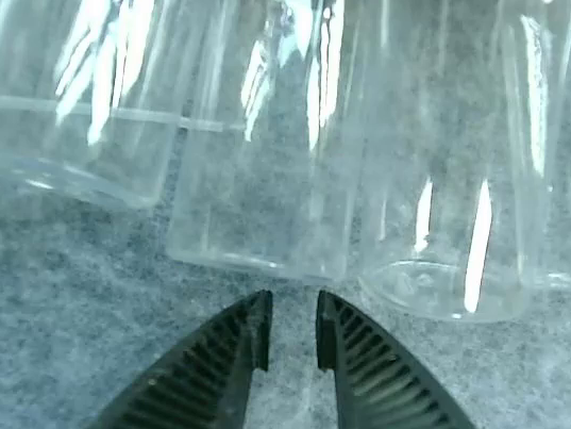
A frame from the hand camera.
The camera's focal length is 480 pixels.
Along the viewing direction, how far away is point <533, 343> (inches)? 5.3
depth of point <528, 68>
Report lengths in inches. 5.6
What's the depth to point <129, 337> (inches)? 5.0
